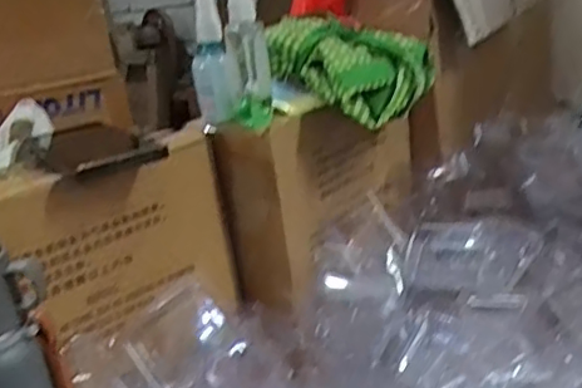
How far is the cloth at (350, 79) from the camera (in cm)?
72.0
